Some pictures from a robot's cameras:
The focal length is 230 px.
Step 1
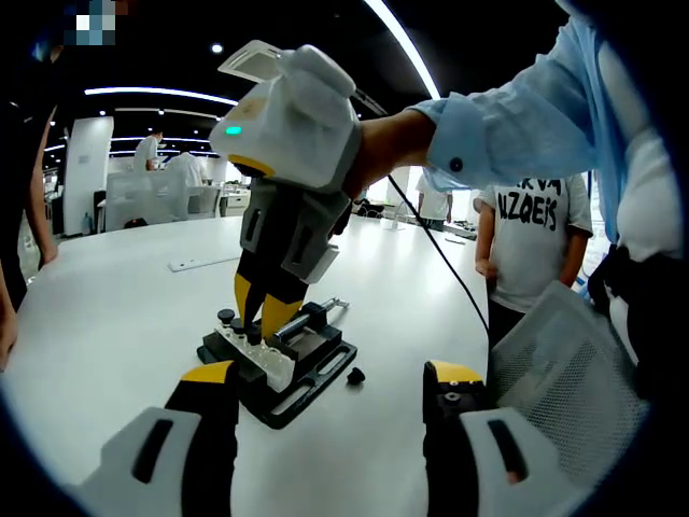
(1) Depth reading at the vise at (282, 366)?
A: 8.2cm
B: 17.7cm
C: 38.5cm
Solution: B: 17.7cm
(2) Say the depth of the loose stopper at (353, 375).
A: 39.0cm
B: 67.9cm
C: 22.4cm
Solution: C: 22.4cm
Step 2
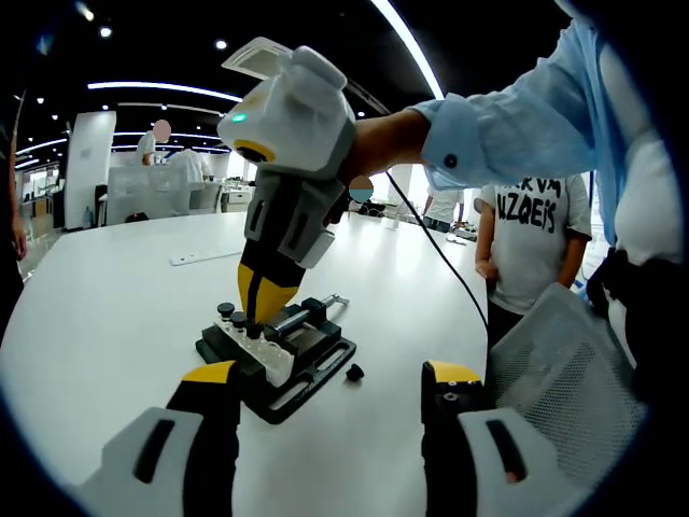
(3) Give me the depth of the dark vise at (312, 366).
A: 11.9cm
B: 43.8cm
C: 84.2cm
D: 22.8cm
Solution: D: 22.8cm
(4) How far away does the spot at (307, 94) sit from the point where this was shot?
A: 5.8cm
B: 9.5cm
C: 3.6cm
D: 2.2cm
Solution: B: 9.5cm
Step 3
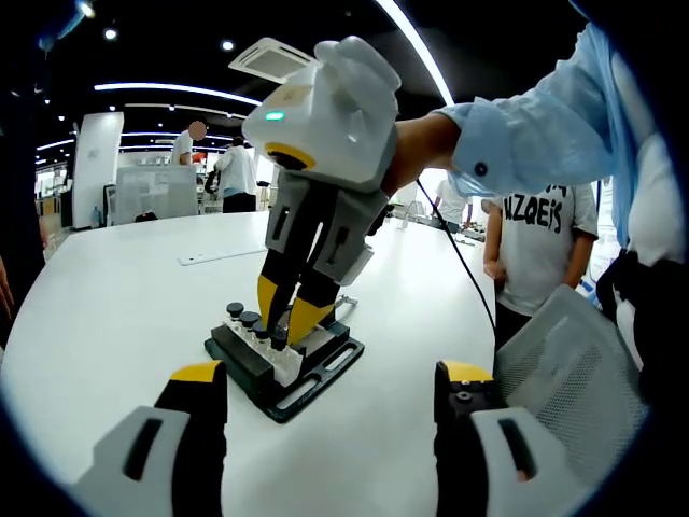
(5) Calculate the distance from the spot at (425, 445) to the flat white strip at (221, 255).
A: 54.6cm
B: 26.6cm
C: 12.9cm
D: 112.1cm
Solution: A: 54.6cm
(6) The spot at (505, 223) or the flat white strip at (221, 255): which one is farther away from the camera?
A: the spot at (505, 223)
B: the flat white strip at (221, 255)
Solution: A: the spot at (505, 223)
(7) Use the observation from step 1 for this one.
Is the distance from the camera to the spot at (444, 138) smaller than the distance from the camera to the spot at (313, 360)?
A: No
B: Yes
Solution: B: Yes
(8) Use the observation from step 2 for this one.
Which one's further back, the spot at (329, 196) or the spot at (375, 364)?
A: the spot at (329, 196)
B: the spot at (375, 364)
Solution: B: the spot at (375, 364)
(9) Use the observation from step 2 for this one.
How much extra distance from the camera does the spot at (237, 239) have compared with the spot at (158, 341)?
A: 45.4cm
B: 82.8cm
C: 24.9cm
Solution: A: 45.4cm
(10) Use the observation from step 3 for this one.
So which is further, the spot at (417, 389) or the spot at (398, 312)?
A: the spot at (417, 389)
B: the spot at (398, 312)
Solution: B: the spot at (398, 312)
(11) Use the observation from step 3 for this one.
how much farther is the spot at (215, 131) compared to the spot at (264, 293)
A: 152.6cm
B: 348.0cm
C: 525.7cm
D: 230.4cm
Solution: C: 525.7cm
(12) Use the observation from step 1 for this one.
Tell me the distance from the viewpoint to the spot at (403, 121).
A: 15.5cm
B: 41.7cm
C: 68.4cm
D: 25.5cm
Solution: A: 15.5cm
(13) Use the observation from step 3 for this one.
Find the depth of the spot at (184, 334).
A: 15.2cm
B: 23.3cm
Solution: B: 23.3cm
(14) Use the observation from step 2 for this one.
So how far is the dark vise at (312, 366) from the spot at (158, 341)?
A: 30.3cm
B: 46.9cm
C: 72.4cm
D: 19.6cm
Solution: D: 19.6cm
